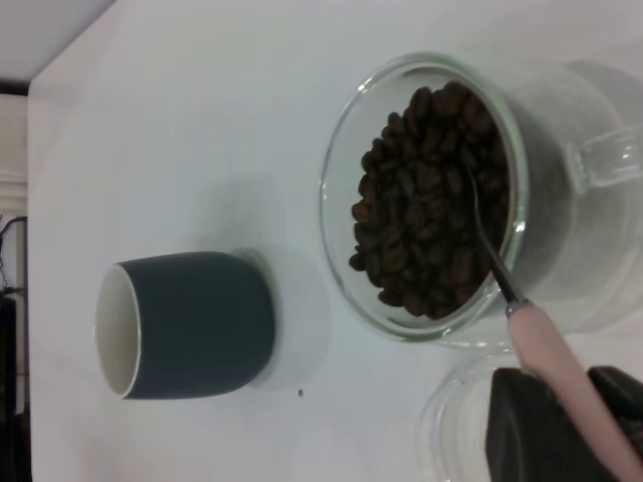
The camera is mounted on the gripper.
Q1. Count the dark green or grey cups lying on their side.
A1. one cup

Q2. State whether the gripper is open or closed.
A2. closed on an object

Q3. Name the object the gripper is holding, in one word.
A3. spoon

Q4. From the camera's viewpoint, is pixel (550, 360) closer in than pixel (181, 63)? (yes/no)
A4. yes

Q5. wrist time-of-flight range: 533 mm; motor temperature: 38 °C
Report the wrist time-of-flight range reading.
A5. 533 mm

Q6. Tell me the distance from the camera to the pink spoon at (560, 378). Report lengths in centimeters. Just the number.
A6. 11.8

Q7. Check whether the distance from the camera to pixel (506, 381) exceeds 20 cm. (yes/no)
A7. no

